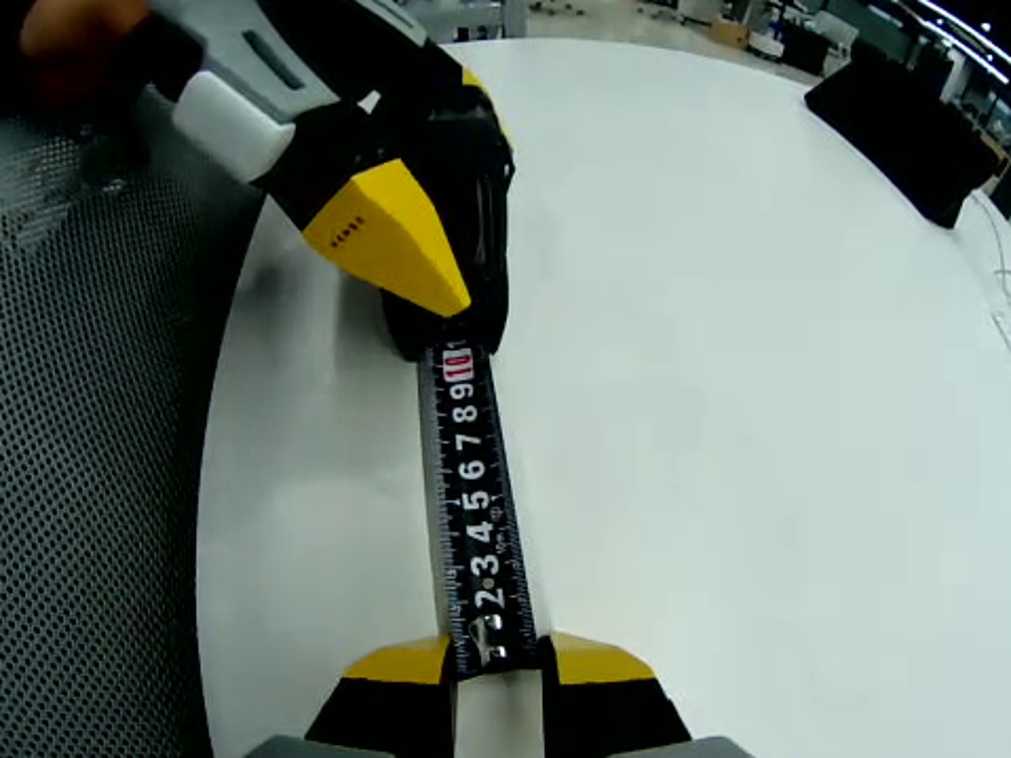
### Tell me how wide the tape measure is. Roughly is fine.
Roughly 0.03 m.

